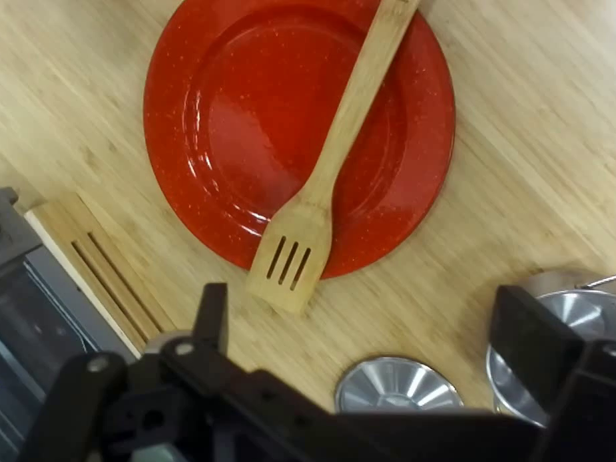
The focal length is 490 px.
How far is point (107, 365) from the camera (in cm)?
10.6
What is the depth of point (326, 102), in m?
0.395
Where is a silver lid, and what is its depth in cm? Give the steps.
Location: (389, 385)
Opposite edges: (337, 384), (451, 384)
Apparent size = 451 - 337 = 114 px
Real size ≈ 10.6 cm
Distance = focal length * real size / apparent size = 490 * 10.6 / 114 = 45.6 cm
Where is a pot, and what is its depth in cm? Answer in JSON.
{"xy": [591, 303], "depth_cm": 33.6}
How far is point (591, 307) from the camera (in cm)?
33.7
